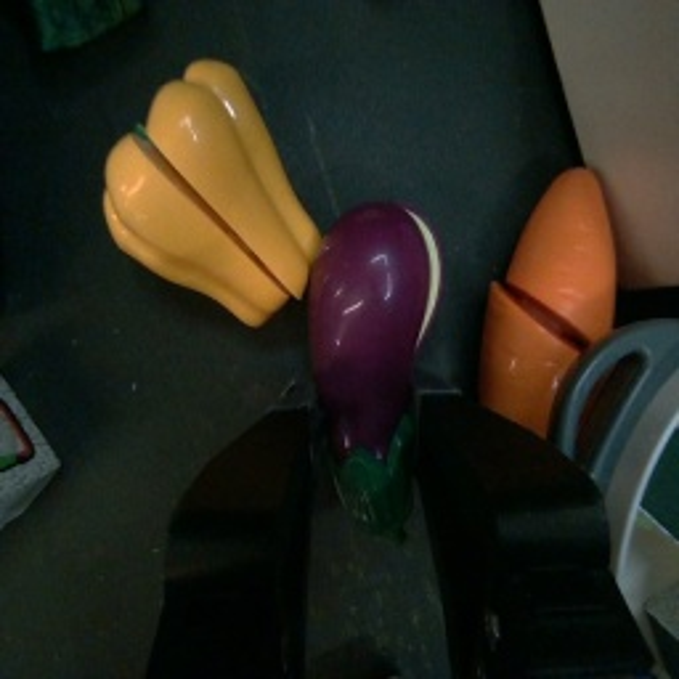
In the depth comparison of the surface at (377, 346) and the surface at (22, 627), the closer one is the surface at (377, 346).
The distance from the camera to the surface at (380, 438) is 11.8 cm.
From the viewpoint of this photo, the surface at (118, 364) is 15.4 cm away.
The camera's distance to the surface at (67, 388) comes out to 15.4 cm.
